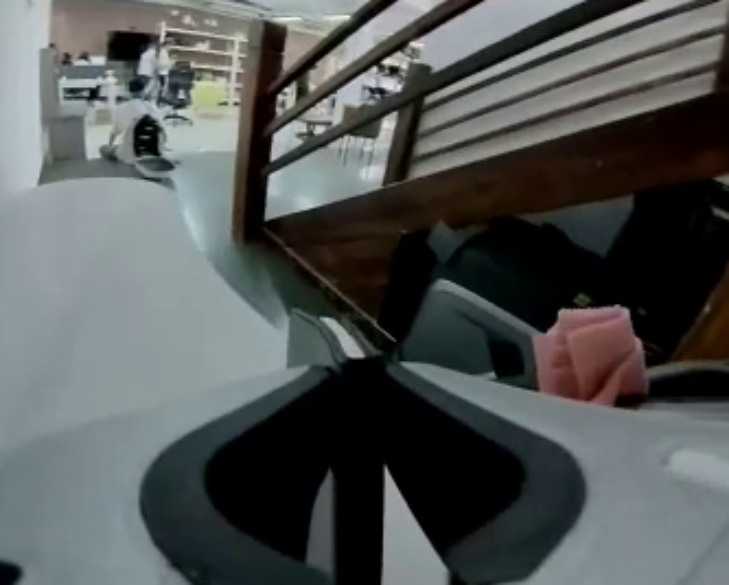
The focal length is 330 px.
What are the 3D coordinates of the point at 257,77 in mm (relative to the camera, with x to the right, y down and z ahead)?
(-535, -1029, 1338)

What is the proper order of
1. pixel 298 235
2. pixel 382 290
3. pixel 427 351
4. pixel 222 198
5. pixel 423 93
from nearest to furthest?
1. pixel 423 93
2. pixel 427 351
3. pixel 382 290
4. pixel 298 235
5. pixel 222 198

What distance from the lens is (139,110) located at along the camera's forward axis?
224.4 centimetres

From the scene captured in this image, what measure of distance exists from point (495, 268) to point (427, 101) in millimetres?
1977

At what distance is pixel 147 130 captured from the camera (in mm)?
2340

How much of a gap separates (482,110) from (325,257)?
4.990ft

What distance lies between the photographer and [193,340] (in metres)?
0.396

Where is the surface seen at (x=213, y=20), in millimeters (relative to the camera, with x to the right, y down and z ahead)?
(-2704, -4603, 4159)

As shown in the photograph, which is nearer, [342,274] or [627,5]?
[627,5]

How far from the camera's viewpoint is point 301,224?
5.524 feet

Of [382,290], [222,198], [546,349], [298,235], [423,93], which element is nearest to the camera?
[546,349]

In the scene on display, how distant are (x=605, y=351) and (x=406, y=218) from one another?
1.098m

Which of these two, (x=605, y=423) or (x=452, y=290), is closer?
(x=605, y=423)

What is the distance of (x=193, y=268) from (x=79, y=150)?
331.3 cm

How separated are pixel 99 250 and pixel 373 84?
4466mm

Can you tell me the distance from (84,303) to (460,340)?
3.040 ft

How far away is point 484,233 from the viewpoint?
949 millimetres

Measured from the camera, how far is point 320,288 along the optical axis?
1.714 m

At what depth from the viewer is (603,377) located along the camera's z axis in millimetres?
142

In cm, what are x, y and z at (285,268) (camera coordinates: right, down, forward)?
(-45.0, -12.9, 186.7)

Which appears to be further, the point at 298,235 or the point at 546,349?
the point at 298,235

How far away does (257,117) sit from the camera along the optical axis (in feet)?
4.824

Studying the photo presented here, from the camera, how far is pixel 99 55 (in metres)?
3.486
